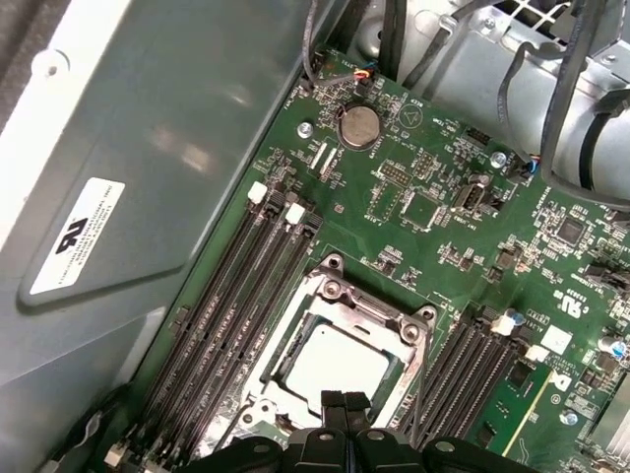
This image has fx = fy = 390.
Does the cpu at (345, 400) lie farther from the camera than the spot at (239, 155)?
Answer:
No
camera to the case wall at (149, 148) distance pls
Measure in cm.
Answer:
10.3 cm
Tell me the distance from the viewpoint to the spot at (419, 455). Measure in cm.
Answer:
9.6 cm
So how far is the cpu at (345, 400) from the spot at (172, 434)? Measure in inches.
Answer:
4.5 in
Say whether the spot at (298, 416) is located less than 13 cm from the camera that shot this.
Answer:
No
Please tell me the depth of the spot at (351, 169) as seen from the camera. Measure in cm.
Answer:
20.0 cm
